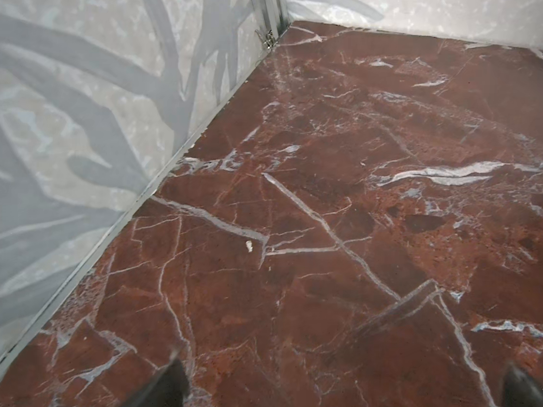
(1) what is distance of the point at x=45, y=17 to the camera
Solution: Around 26.2cm.
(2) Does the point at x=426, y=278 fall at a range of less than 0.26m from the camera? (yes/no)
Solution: Yes
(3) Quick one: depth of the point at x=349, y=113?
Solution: Close to 29.0cm.
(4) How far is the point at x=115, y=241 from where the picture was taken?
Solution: About 26.4cm.
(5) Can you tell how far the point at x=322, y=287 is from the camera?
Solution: Looks like 20.3cm.
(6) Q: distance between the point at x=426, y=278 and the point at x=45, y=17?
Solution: approx 30.6cm
